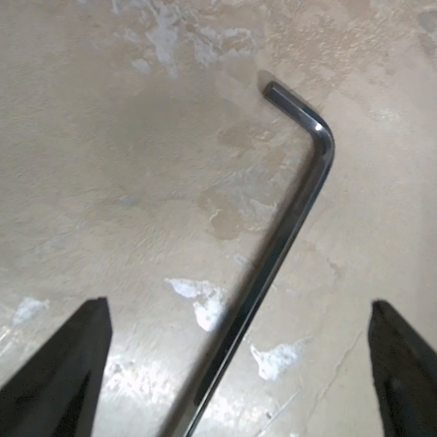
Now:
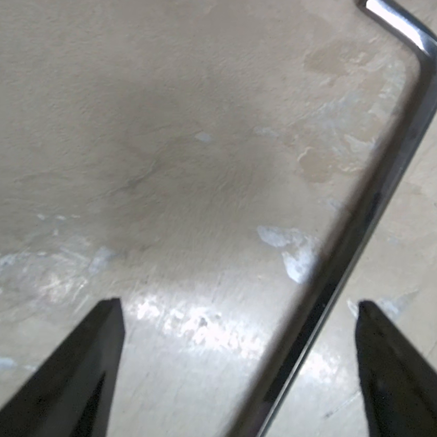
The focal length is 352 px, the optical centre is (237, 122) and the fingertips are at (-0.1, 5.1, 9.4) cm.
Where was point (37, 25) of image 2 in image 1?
out of view
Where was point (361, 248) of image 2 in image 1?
[261, 296]
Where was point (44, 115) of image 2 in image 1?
out of view
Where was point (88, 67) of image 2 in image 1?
[28, 138]
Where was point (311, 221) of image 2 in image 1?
[219, 274]
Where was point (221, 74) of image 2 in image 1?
[145, 146]
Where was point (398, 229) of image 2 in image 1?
[296, 281]
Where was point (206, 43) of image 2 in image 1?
[133, 120]
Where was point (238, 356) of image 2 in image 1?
[148, 401]
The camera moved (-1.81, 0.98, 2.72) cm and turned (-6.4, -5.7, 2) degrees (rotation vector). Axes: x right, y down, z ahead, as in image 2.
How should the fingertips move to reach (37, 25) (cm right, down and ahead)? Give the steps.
Match in image 1: out of view, so can't triangulate
Depth by eye: about 11.5 cm
Right of the camera: about -6.5 cm
Down from the camera: about -3.0 cm
From the fingertips = (right, down, depth) - fingertips = (-6.5, -3.0, 11.5) - (-0.1, 5.1, 9.4) = (-6.4, -8.1, 2.1) cm
Would the fingertips close on that exact spot? no
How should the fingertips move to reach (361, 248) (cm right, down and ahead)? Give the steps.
Match in image 1: (261, 296)
Lens distortion: small
With the camera's turn undone = (261, 296) rotated by (6.4, 5.7, -2) degrees = (300, 250)
Disparity in x = 300 - 361 = -61 px
Pixels from centre = 300 - 237 = 63 px
Depth = (focal length * move right - pixels from centre * move ahead) / disparity = (352 * (-1.81) - 63 * 2.72) / (-61) = (-637.12 - 171.36) / (-61) = -808.48 / (-61) = 13.3 cm
Right of the camera: about 4.7 cm
Down from the camera: about 4.4 cm
From the fingertips = (right, down, depth) - fingertips = (4.7, 4.4, 13.3) - (-0.1, 5.1, 9.4) = (4.8, -0.7, 3.9) cm
Would the fingertips close on that exact spot? no
